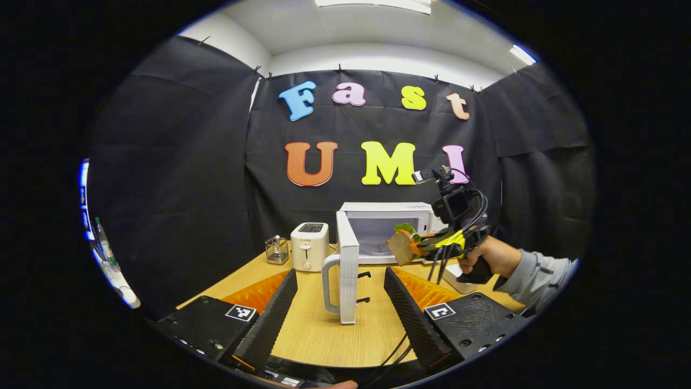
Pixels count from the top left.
What's the depth of pixel (x=374, y=146) in this frame in centimeters? Number only.
97.2
If you stretched a string from pixel (x=313, y=305) straight to pixel (x=444, y=127), how long would it be in centimeters? Number only.
124.6
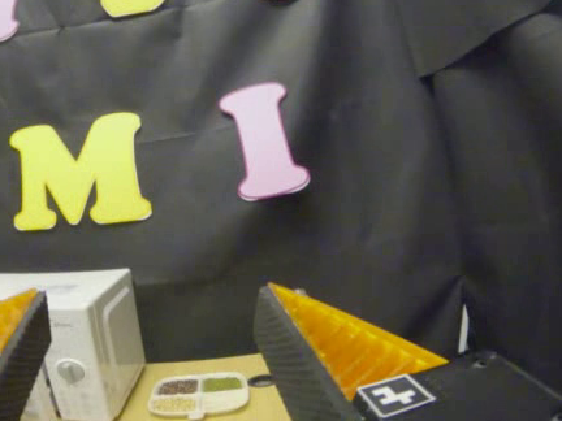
What's the depth of pixel (x=234, y=385) in this frame in centimeters? Number only.
67.0
If you stretched a string from pixel (x=234, y=385) straight to pixel (x=295, y=142), how long would it be in centimeters? Number only.
61.0
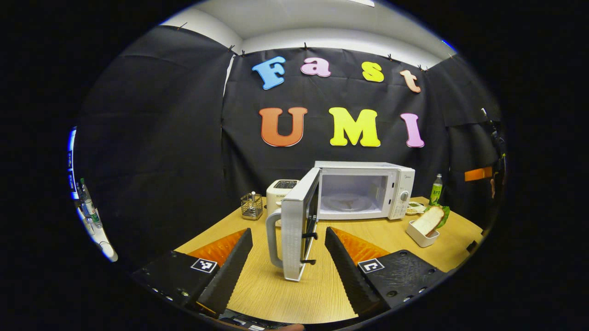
What's the depth of pixel (x=327, y=212) in this frame in centimeters? Number only.
53.0
If you stretched a string from pixel (x=191, y=206) straight to pixel (x=275, y=114), how long would it be in centimeters? Number only.
81.4
